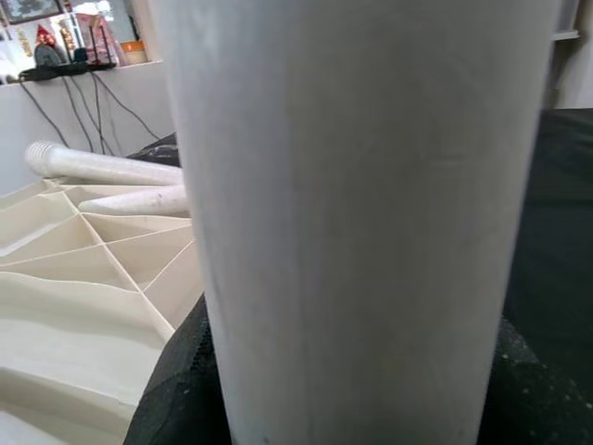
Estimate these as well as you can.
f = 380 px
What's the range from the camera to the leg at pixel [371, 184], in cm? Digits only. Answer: 5.0
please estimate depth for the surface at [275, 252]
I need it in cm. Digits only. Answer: 5.5
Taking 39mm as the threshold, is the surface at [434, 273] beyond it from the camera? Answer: Yes
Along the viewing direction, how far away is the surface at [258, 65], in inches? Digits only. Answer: 1.9
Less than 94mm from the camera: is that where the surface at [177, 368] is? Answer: Yes
